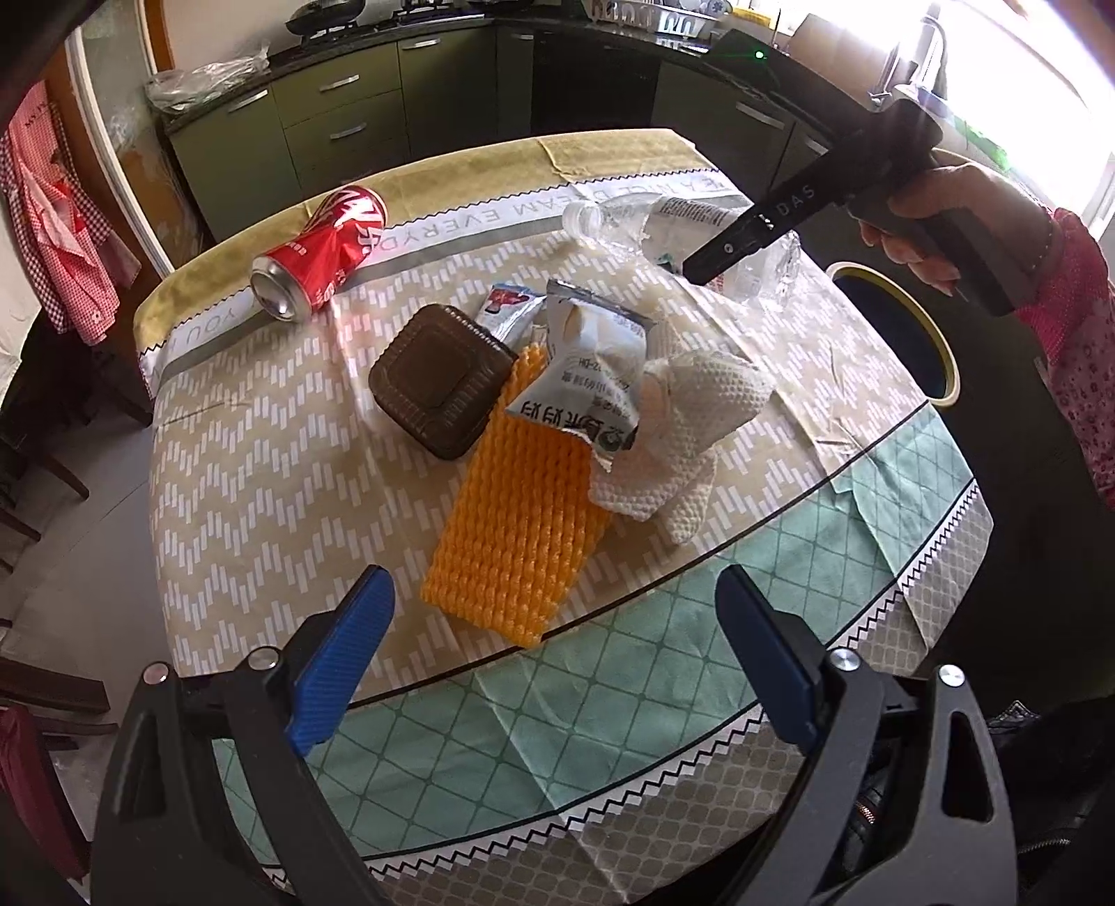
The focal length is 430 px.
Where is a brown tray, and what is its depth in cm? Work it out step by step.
Pixel: (438, 380)
Opposite edges: (403, 429), (485, 327)
Apparent span = √((485 - 403)² + (429 - 327)²) = 131 px
True span ≈ 6.3 cm
Distance from the camera = focal length × true span / apparent span = 430 × 6.3 / 131 = 20.7 cm
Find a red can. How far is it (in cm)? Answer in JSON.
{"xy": [321, 257], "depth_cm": 23.1}
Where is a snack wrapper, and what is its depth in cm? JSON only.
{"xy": [586, 362], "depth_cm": 16.4}
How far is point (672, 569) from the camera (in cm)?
20.0
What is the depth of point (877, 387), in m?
0.266
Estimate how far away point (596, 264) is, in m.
0.296
